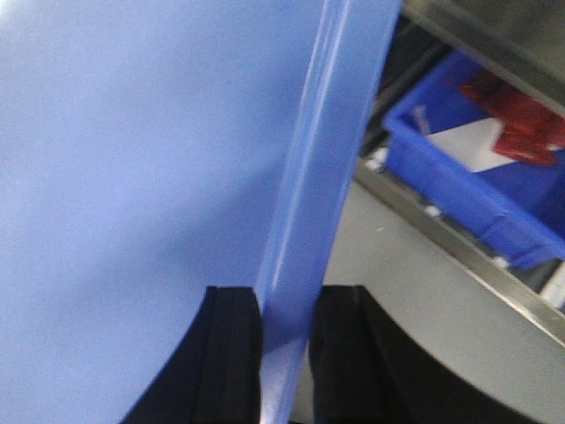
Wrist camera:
The 3D distance between the spot at x=305, y=57 and the blue tray located at x=131, y=159 comes to 94 millimetres.
Between the blue tray located at x=131, y=159 and the spot at x=485, y=370, the more distant from the lens is the spot at x=485, y=370.
As far as I can tell, the spot at x=526, y=173 is 817 millimetres from the camera.
The camera depth at the spot at x=305, y=57 is 205 millimetres.
